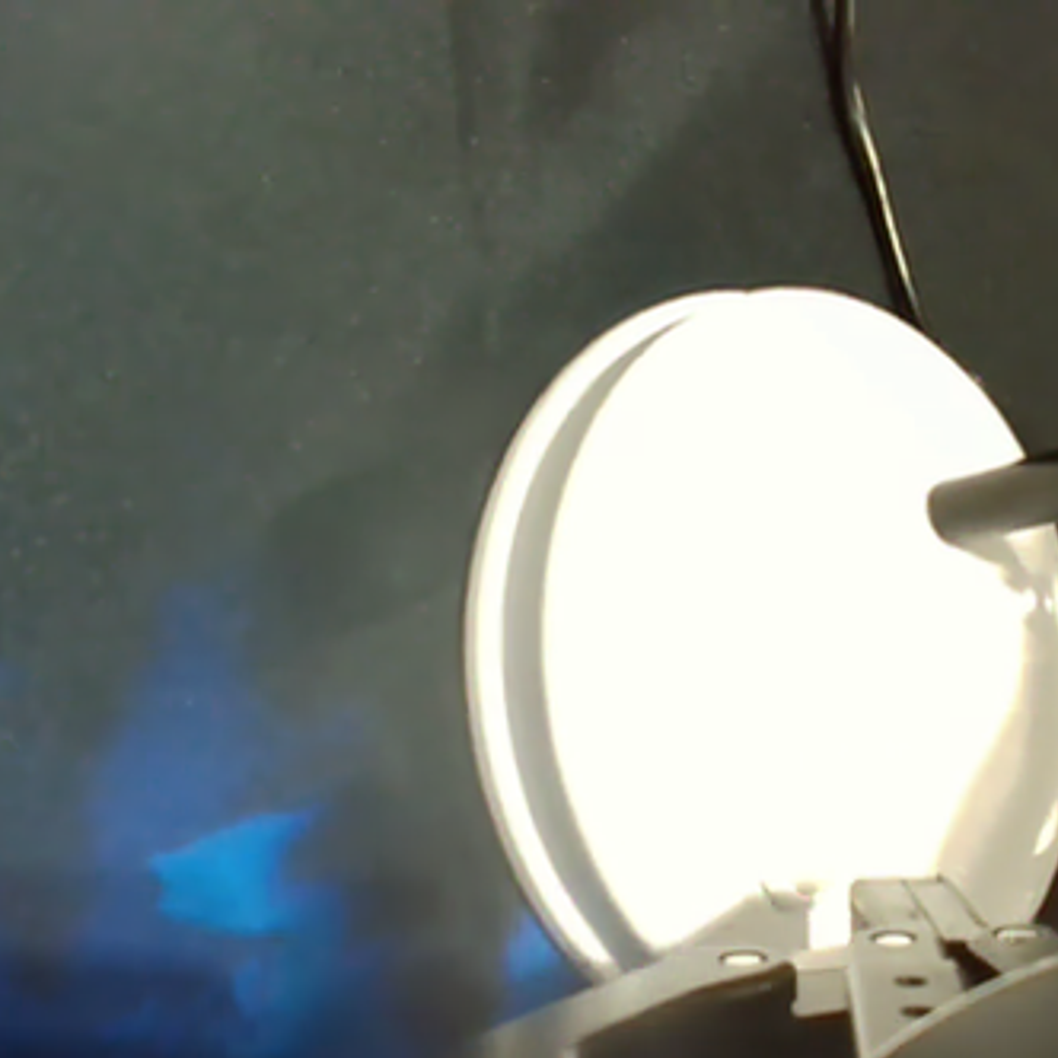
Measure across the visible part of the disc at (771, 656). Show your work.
Actual size ≈ 10.9 cm
Opposite edges: (723, 290), (804, 899)
Size in the image = √((804 − 723)² + (899 − 290)²) = 614 px
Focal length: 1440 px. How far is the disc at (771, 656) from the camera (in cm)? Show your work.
Distance = focal length × actual size ÷ size in the image = 1440 × 10.9 ÷ 614 = 25.6 cm
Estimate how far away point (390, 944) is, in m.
0.224
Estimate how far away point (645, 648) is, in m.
0.235
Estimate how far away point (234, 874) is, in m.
0.209
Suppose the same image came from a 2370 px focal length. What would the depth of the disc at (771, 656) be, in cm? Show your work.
Distance = focal length × actual size ÷ size in the image = 2370 × 10.9 ÷ 614 = 42.1 cm
